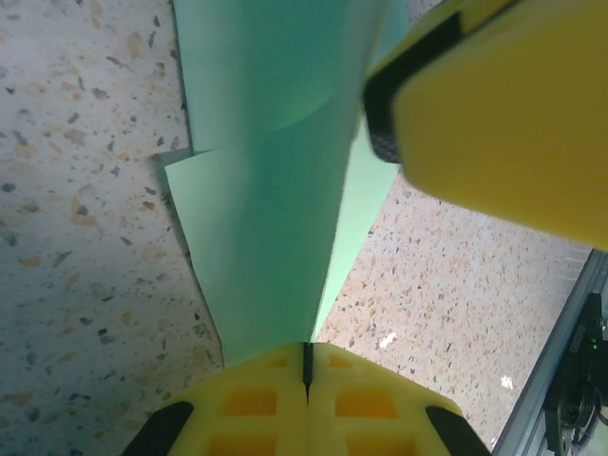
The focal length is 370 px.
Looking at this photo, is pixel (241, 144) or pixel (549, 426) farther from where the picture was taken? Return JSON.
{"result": "pixel (549, 426)"}
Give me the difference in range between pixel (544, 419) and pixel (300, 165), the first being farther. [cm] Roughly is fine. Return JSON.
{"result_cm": 22}
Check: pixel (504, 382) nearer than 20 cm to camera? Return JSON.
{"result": false}
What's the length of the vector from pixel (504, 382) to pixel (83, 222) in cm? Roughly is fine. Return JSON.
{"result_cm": 26}
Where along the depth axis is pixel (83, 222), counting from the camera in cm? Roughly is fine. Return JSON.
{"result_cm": 7}
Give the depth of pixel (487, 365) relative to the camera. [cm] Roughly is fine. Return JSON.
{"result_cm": 22}
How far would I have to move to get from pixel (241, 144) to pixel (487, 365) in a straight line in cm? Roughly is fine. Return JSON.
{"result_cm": 21}
